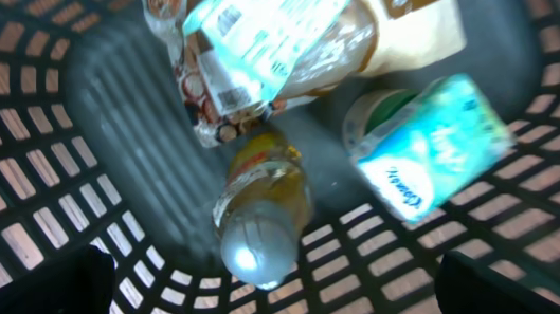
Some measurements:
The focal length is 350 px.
(1) From the hand camera, give the basket at <44, 52>'s vertical offset from the gripper centerline.
Solution: 2.5 cm up.
(2) Is the barcode label at <231, 15> leftwards compared to the claw?
Solution: Yes.
(3) vertical gripper-frame offset to the barcode label at <231, 15>?
Solution: 5.0 cm up.
(4) Please say if the basket at <44, 52> is on the left or right of the tool.
Solution: Left.
(5) Distance from the jaw tips to the barcode label at <231, 15> along the approach axis?
Solution: 16.0 cm.
